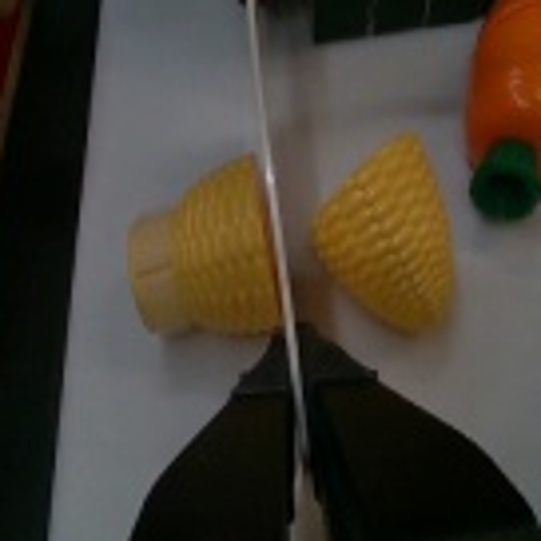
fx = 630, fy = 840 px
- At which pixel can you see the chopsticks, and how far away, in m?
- This photo doesn't show any chopsticks.
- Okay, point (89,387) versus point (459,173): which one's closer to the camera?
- Point (89,387) is nearer.
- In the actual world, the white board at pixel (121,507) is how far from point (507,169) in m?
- 0.139 m or so.
